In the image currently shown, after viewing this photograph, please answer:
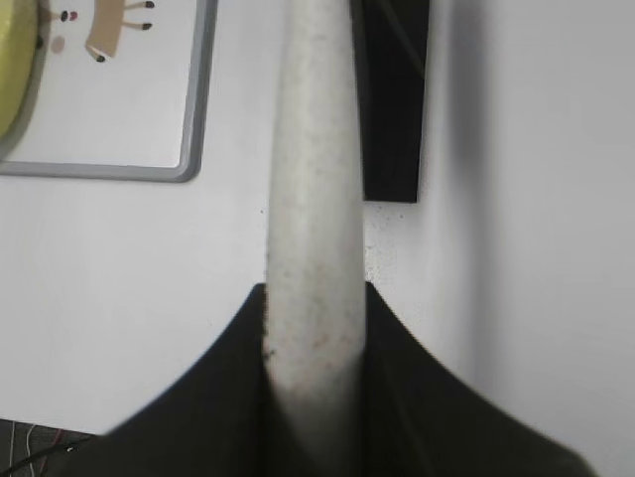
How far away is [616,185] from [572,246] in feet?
0.14

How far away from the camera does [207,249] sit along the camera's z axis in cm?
31.0

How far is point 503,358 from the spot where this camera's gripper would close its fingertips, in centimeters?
19.1

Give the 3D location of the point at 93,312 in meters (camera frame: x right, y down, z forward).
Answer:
(-0.147, 0.060, 0.319)

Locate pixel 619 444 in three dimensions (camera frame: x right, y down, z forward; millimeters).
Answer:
(159, 119, 260)

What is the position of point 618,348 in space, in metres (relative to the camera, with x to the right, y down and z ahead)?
(0.161, 0.069, 0.264)

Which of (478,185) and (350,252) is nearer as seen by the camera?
(350,252)

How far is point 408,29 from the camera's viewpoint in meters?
0.30

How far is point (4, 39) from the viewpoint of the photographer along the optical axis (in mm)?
316

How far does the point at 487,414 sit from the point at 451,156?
23.7cm

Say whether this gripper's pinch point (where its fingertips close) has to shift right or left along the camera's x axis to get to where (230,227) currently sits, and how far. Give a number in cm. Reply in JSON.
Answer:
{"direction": "left", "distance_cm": 5.5}

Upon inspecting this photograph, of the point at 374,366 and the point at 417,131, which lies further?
the point at 417,131

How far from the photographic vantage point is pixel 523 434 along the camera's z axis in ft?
0.20

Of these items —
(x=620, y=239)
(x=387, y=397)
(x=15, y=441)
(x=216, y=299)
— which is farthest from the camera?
(x=15, y=441)

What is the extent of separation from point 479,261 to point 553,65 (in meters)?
0.12

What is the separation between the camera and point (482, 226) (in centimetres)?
28.2

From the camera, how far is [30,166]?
334mm

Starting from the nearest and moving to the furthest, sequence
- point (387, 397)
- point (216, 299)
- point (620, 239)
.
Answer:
point (387, 397)
point (620, 239)
point (216, 299)

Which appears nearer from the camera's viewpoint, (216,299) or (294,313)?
(294,313)

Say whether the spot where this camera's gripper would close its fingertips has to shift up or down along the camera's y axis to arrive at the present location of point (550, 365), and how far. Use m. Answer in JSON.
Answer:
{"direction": "down", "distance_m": 0.054}

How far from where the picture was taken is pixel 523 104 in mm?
285

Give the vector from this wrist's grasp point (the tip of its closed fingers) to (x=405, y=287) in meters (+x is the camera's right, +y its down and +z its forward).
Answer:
(0.052, 0.014, 0.165)

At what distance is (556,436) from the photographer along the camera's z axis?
0.871 ft

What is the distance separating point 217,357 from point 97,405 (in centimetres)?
27.5

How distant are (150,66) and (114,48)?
0.098ft

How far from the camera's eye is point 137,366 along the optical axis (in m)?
0.31

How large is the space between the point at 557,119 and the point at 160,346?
27.4 cm
